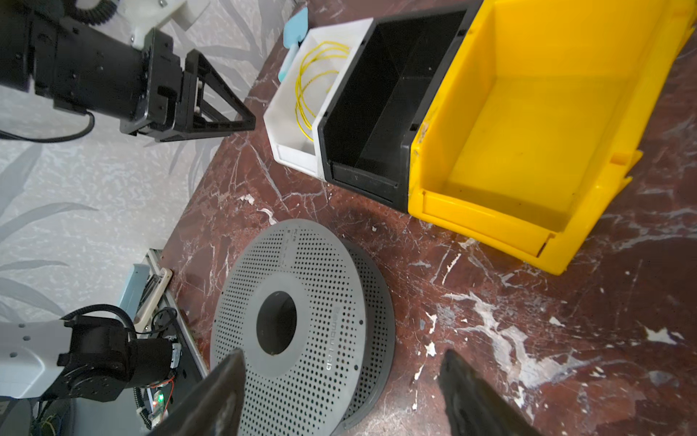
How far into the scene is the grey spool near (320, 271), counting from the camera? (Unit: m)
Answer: The camera is 0.230 m from the grey spool near (320, 271).
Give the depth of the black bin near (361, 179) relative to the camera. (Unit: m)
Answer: It's 0.271 m away.
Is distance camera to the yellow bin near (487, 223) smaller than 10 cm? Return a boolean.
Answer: False
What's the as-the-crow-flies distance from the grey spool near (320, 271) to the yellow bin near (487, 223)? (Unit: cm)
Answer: Around 14.5 cm, point to point.
